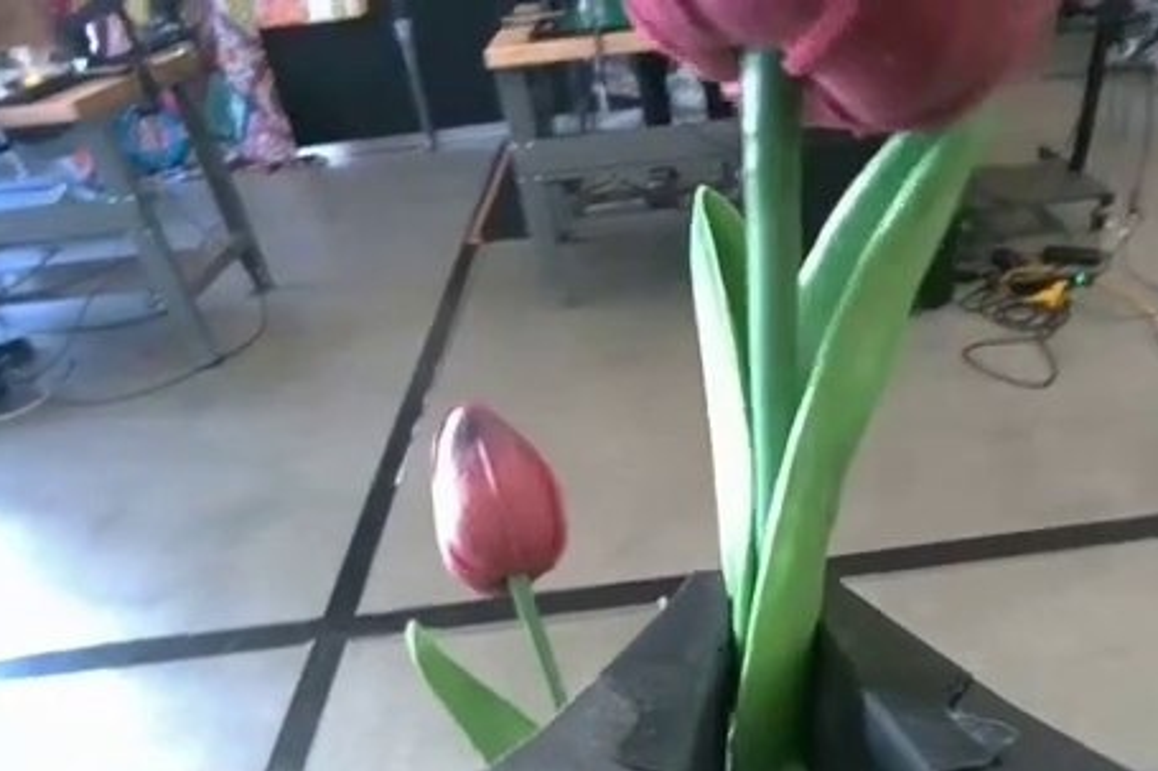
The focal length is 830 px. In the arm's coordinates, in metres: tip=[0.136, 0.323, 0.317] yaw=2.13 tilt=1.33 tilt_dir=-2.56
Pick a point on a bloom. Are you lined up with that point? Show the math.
Bloom: at (843, 52)
Where the gripper would land if it went straight down: (760, 609)
Offset right in the image ≈ 0.010 m
Offset up in the image ≈ 0.005 m
Image right, in the arm's axes = (cos(yaw), sin(yaw)) = (cos(2.13), sin(2.13)) = (-0.531, 0.848)
Image up, in the arm's axes = (-sin(yaw), cos(yaw)) = (-0.848, -0.531)
Move = offset right × image right + offset up × image up = 0.010 × (-0.531, 0.848) + 0.005 × (-0.848, -0.531) = (-0.010, 0.006) m
Target = tip + move = (0.136, 0.323) + (-0.010, 0.006) = (0.126, 0.329) m
Distance to move = √((-0.010)² + 0.006²) = 0.012 m
Lined up (within 0.02 m)? 0.012 < 0.02, so yes
